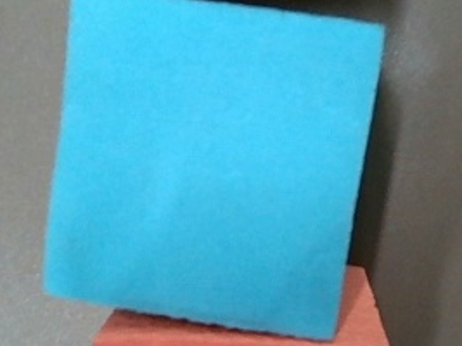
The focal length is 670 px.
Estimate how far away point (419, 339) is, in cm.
19.6
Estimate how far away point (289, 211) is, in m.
0.128
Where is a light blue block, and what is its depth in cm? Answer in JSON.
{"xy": [215, 128], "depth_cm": 12.6}
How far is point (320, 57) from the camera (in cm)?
12.3
